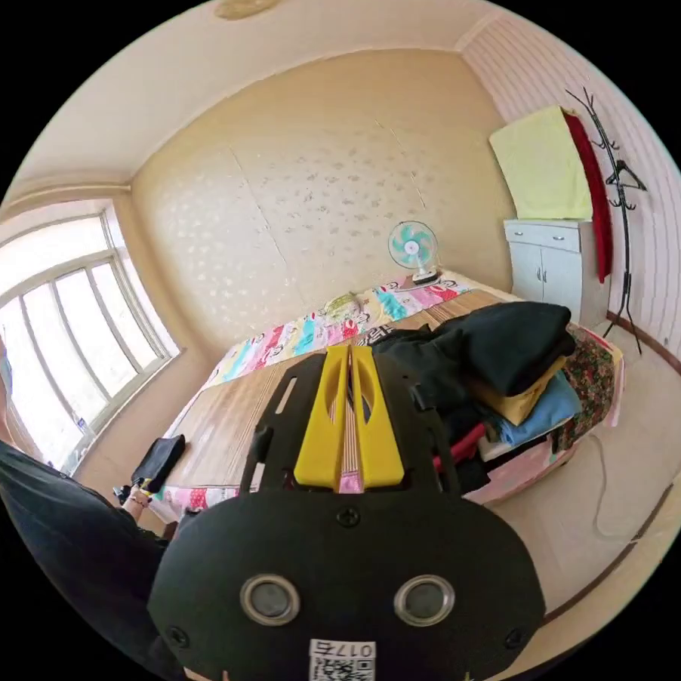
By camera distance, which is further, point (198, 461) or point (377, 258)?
point (377, 258)

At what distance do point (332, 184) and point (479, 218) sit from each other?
1355 millimetres

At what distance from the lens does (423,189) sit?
1.453 m

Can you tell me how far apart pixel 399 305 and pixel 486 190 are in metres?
1.540

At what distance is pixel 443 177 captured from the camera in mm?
1388

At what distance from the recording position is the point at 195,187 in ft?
4.570

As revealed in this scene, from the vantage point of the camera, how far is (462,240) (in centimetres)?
164.0

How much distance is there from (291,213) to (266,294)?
0.754 meters

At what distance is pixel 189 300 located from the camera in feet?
6.108

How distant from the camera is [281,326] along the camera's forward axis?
6.438 feet

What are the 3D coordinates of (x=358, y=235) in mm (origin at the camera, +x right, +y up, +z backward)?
(151, 881, -1645)

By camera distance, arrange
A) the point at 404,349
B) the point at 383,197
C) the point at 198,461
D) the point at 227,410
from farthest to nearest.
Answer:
the point at 383,197 > the point at 227,410 > the point at 198,461 > the point at 404,349

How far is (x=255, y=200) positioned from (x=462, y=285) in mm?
1755

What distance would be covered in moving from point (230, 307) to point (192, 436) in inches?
52.39

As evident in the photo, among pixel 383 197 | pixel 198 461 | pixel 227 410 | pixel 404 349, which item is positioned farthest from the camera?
pixel 383 197

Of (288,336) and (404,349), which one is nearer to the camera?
(404,349)

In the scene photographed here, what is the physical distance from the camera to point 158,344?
169.8 cm

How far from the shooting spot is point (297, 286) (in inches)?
72.77

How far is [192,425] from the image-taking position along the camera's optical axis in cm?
102.5

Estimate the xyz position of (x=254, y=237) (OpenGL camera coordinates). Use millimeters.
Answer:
(-748, 904, -1645)

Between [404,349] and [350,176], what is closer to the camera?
[404,349]

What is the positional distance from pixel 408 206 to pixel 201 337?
2.396m

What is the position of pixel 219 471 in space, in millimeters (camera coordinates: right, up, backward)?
(-484, -507, -653)
